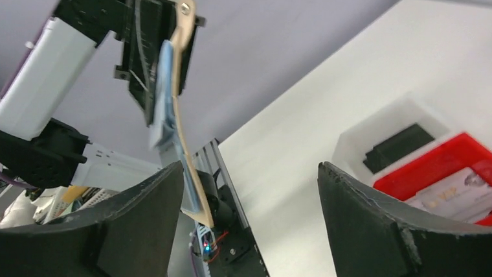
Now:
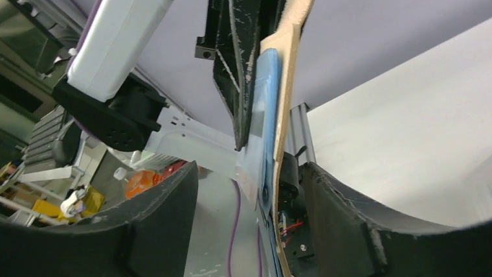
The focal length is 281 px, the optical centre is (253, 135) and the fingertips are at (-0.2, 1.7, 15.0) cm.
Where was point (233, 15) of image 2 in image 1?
[141, 43]
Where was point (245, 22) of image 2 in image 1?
[149, 47]
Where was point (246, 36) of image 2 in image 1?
[150, 54]
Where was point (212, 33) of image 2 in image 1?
[126, 61]
